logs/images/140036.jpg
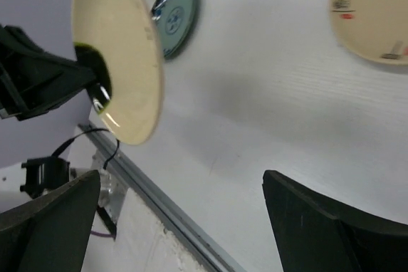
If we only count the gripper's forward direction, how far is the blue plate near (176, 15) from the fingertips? 41.7 centimetres
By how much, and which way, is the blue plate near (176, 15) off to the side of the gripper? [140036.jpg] Left 0.7 centimetres
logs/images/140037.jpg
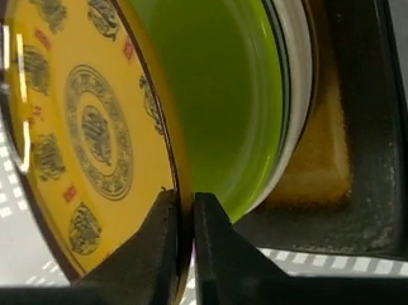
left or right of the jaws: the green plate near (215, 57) Right
